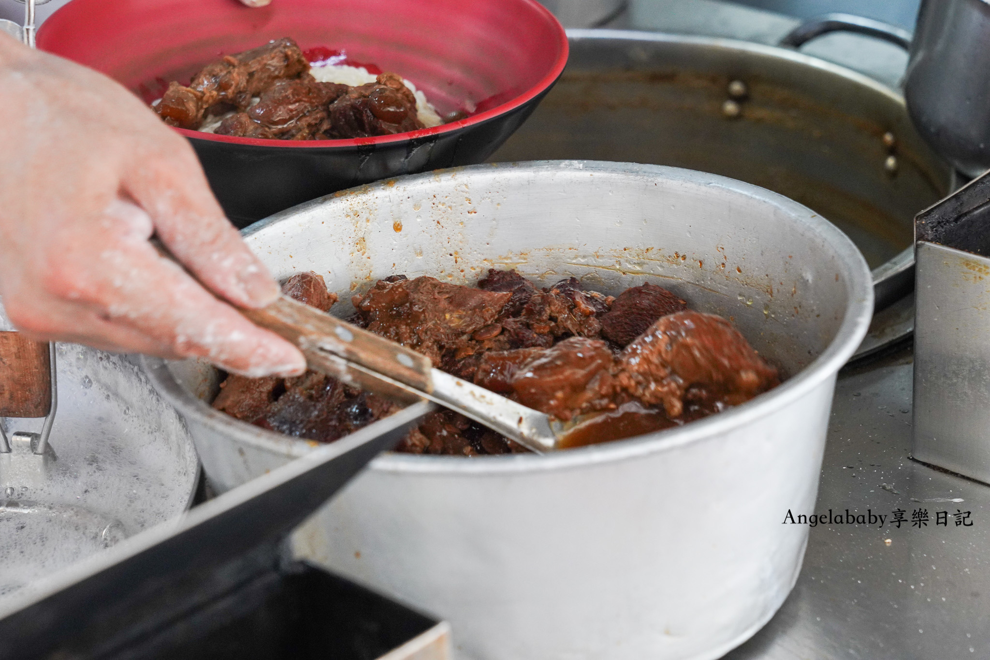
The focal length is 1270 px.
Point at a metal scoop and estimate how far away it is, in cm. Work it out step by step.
Location: (399, 373)
Edge pixels: (241, 311), (560, 441)
Apparent size = sqrt((560 - 241)**2 + (441 - 311)**2) = 344 px
Physical size ~ 13.2 cm
Depth = focal length * physical size / apparent size = 1270 * 13.2 / 344 = 48.7 cm
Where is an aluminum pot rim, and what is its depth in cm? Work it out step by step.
Location: (588, 452)
Edge pixels: (172, 403), (870, 294)
Apparent size = sqrt((870 - 172)**2 + (403 - 294)**2) = 706 px
Physical size ~ 25.4 cm
Depth = focal length * physical size / apparent size = 1270 * 25.4 / 706 = 45.7 cm
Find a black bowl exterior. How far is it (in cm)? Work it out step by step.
Location: (338, 165)
Edge pixels: (210, 186), (545, 94)
Apparent size = sqrt((545 - 210)**2 + (186 - 94)**2) = 347 px
Physical size ~ 16.8 cm
Depth = focal length * physical size / apparent size = 1270 * 16.8 / 347 = 61.5 cm
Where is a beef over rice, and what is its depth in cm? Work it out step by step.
Location: (293, 98)
Edge pixels: (152, 104), (431, 106)
Apparent size = sqrt((431 - 152)**2 + (106 - 104)**2) = 279 px
Physical size ~ 14.9 cm
Depth = focal length * physical size / apparent size = 1270 * 14.9 / 279 = 67.8 cm
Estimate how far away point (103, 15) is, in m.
0.693
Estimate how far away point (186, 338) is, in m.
0.447
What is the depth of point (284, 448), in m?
0.443
